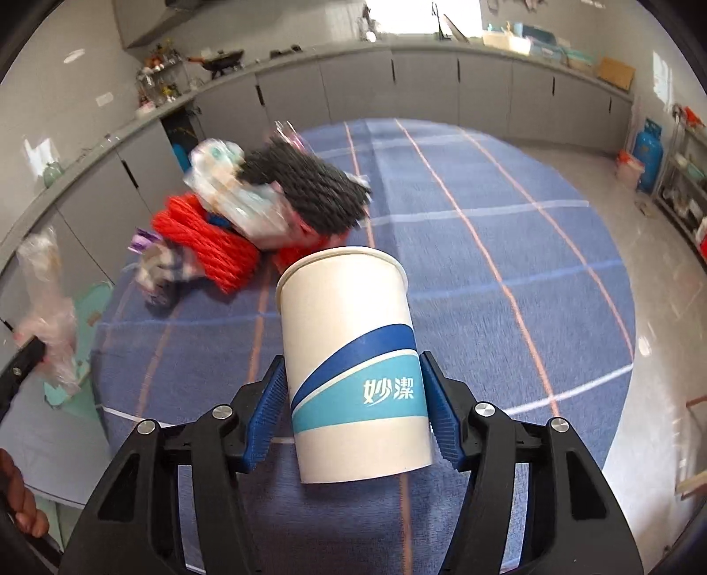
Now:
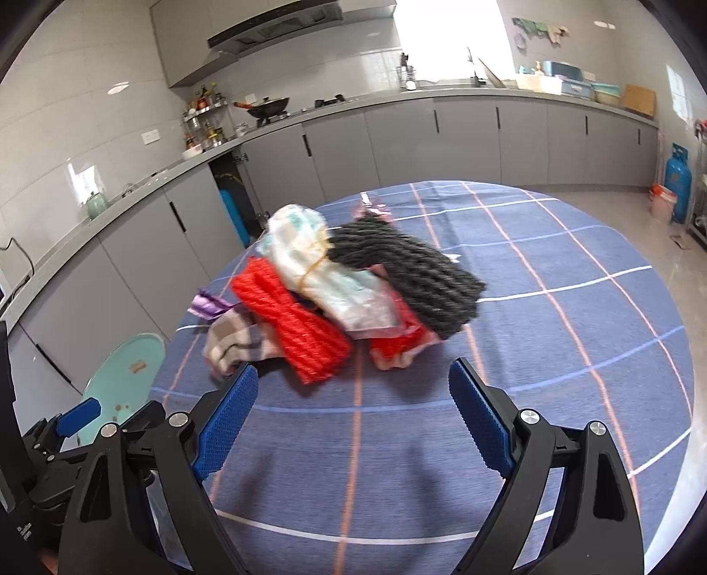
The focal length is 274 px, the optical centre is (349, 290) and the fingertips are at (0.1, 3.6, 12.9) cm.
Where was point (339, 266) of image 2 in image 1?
[246, 184]
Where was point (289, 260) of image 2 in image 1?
[207, 185]
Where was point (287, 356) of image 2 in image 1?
[206, 274]
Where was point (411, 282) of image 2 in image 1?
[293, 186]
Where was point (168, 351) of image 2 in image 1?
[114, 292]
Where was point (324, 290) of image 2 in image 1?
[232, 205]
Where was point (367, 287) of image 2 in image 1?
[267, 200]
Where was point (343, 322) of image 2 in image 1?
[247, 231]
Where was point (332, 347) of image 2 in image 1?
[240, 258]
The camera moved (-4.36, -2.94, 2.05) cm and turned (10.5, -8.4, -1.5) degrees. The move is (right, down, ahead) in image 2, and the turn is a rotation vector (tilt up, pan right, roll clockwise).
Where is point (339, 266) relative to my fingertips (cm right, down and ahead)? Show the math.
Match in image 1: (246, 184)
Lens distortion: too large to triangulate
Depth by eye ~ 20.1 cm
Right of the camera = (x - centre x) * depth / focal length = (339 - 349) * 20.1 / 274 = -0.7 cm
Down from the camera = (y - centre y) * depth / focal length = (266 - 290) * 20.1 / 274 = -1.8 cm
Offset = (right, down, depth) - fingertips = (-0.7, -1.8, 20.1) - (0.1, 3.6, 12.9) = (-0.8, -5.4, 7.2) cm
Would the fingertips close on that exact spot? no
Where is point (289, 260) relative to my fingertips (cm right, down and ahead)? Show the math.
Match in image 1: (207, 185)
Lens distortion: too large to triangulate
Depth by eye ~ 21.3 cm
Right of the camera ~ -4.8 cm
Down from the camera ~ -2.4 cm
Offset = (right, down, depth) - fingertips = (-4.8, -2.4, 21.3) - (0.1, 3.6, 12.9) = (-4.9, -6.0, 8.4) cm
Would the fingertips close on that exact spot? no
